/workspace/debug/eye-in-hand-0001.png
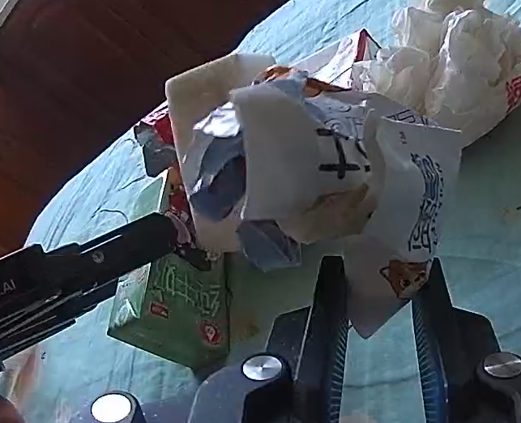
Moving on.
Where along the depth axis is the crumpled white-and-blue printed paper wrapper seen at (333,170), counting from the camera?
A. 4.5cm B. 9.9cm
B
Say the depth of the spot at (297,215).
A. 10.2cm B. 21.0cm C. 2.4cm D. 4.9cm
A
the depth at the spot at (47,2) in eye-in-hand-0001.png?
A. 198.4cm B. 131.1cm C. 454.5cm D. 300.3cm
B
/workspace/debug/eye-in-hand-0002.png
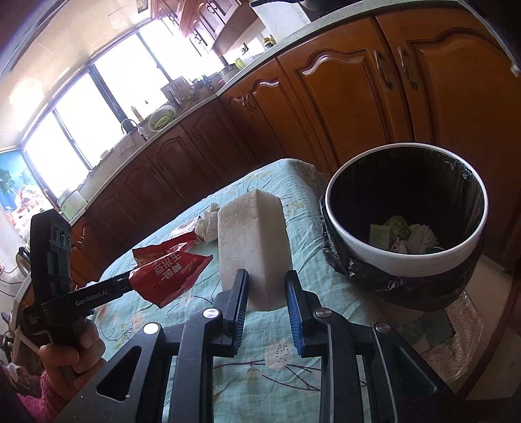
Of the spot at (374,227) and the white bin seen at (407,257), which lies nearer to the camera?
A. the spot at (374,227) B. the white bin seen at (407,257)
B
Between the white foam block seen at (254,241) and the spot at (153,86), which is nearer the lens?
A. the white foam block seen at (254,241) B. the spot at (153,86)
A
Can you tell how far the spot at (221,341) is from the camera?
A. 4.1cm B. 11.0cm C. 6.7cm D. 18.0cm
C
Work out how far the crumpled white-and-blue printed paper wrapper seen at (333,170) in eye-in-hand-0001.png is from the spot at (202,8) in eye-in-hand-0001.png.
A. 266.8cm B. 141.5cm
B
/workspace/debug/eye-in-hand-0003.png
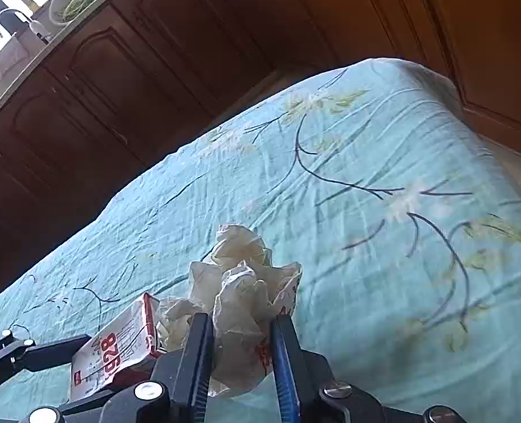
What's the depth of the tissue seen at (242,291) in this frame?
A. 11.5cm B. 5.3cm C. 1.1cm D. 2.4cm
A
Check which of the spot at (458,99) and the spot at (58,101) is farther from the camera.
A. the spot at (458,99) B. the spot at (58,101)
B
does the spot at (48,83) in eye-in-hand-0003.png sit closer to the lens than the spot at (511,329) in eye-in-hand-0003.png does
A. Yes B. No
B
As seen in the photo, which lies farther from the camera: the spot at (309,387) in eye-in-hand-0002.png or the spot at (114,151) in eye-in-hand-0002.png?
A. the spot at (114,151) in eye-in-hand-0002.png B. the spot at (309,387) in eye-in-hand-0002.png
A
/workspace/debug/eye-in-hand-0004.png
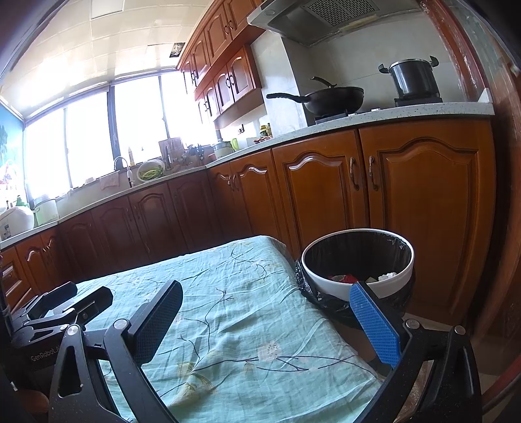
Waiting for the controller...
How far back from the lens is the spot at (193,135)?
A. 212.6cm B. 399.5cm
A
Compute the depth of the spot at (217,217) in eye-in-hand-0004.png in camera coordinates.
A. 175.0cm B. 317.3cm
A
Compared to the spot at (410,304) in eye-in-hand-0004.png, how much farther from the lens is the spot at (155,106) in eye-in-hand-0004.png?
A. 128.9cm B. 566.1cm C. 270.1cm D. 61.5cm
A
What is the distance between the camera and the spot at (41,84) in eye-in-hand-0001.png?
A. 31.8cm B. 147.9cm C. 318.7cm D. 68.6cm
B
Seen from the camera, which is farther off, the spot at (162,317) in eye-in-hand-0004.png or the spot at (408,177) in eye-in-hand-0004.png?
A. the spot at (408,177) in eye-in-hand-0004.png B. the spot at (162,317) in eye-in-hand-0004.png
A
